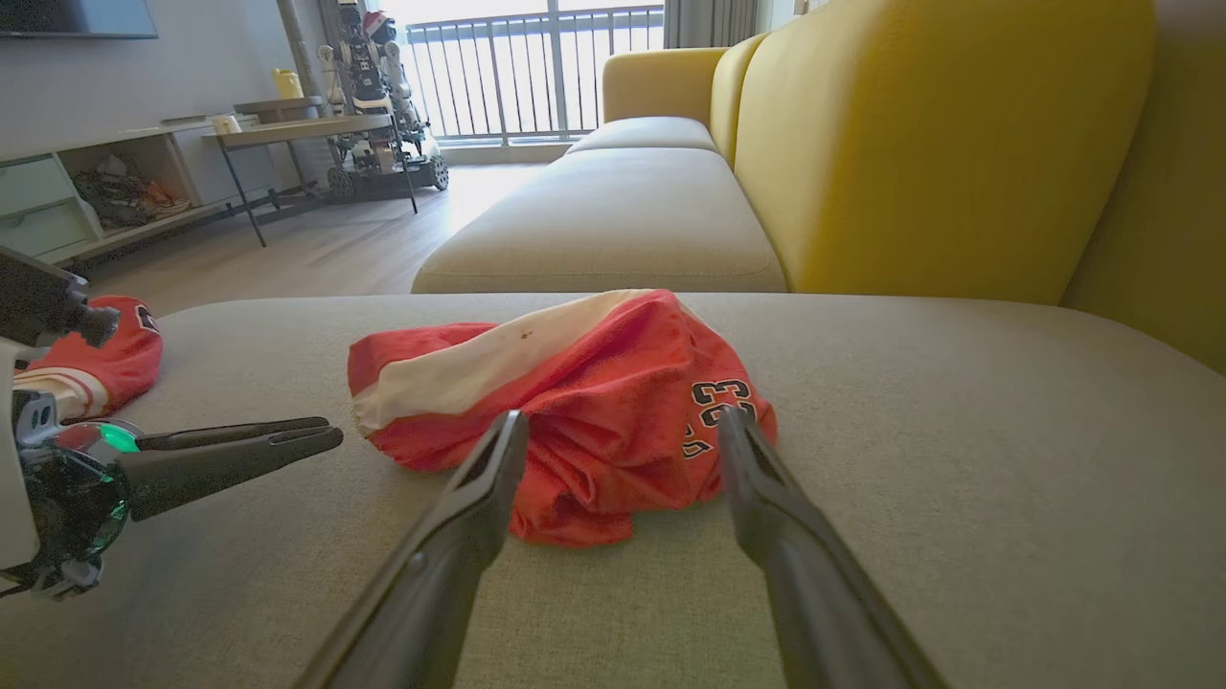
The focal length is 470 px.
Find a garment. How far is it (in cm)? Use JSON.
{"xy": [575, 402], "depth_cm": 20.0}
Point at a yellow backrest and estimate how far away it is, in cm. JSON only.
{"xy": [939, 135], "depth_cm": 50.7}
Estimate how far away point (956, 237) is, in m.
0.55
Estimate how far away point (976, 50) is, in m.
0.46
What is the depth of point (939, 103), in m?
0.49
